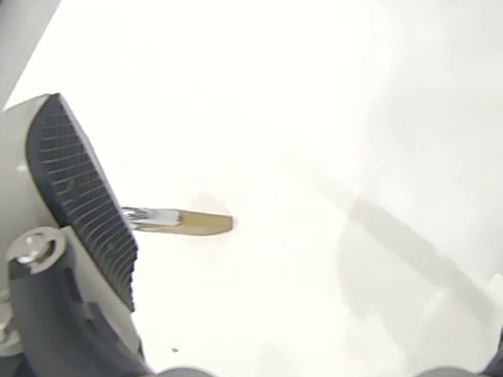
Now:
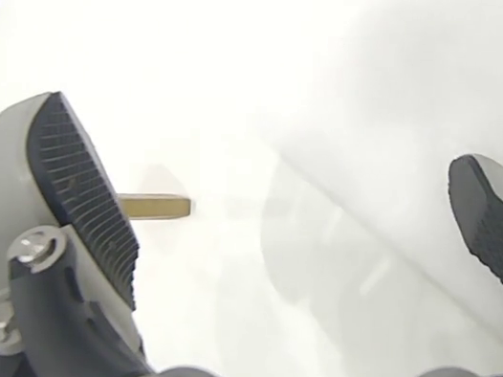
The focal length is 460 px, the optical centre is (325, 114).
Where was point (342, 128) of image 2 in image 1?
[362, 161]
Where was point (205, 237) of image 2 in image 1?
[247, 250]
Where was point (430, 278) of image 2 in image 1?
[429, 262]
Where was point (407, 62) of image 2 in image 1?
[409, 114]
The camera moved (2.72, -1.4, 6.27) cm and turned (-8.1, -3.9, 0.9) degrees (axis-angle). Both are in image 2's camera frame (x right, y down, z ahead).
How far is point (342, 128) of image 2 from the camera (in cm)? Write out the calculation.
Same point in image 1: (362, 161)
Lens distortion: small
With the camera's turn undone = (362, 161) rotated by (8.1, 3.9, -0.9) degrees = (394, 95)
Parallax in x = 394 − 342 = 52 px
Pixels from centre = 394 − 325 = 69 px
Depth = (focal length × move right − pixels from centre × move ahead) / parallax = (460 × 2.72 − 69 × 6.27) / 52 = (1251.2 − 432.63) / 52 = 818.57 / 52 = 15.7 cm
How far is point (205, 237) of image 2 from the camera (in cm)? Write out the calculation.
Same point in image 1: (247, 250)
Lens distortion: small
With the camera's turn undone = (247, 250) rotated by (8.1, 3.9, -0.9) degrees = (282, 182)
Parallax in x = 282 − 205 = 77 px
Pixels from centre = 282 − 325 = -43 px
Depth = (focal length × move right − pixels from centre × move ahead) / parallax = (460 × 2.72 − (-43) × 6.27) / 77 = (1251.2 − (-269.61)) / 77 = 1520.81 / 77 = 19.8 cm
